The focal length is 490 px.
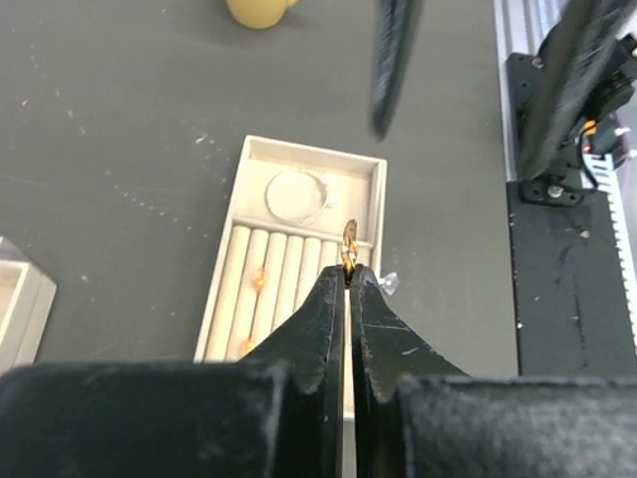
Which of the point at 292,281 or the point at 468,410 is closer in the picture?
the point at 468,410

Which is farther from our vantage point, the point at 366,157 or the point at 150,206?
the point at 366,157

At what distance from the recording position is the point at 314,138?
0.49 meters

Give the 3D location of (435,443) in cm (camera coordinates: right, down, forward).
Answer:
(0.7, 1.3, 3.1)

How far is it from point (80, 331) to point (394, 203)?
0.954 ft

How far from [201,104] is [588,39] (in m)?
0.43

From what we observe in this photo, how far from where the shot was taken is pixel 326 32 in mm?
549

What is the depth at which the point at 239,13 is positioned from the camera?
0.52 metres

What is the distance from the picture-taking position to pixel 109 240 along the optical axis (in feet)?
1.40

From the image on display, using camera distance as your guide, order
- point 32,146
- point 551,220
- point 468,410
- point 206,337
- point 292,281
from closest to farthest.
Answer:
point 468,410 → point 206,337 → point 292,281 → point 32,146 → point 551,220

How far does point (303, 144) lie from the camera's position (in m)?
0.49

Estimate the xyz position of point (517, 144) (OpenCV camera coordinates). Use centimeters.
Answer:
(21.8, -10.4, 52.4)

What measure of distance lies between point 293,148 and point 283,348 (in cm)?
38.1

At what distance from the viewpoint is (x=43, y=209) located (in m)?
0.43

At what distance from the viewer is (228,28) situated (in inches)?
20.94

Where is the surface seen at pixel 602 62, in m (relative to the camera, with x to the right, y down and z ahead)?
(0.067, -0.042, 0.110)

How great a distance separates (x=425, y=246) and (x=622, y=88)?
219mm

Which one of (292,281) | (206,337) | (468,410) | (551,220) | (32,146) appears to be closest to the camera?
(468,410)

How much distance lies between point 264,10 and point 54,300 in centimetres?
34.4

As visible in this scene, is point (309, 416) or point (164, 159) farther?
point (164, 159)

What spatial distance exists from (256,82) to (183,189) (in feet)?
0.47

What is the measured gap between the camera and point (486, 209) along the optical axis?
48.7cm

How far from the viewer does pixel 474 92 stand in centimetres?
54.4
